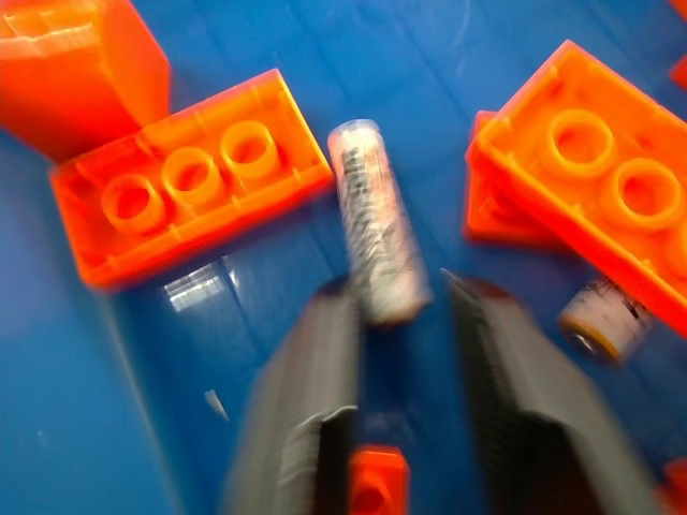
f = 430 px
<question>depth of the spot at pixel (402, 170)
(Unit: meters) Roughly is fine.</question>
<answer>I'd estimate 0.11 meters.</answer>
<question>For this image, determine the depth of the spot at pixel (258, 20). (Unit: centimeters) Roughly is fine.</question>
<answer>Its depth is about 13 centimeters.</answer>
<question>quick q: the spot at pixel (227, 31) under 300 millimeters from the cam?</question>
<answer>Yes.</answer>
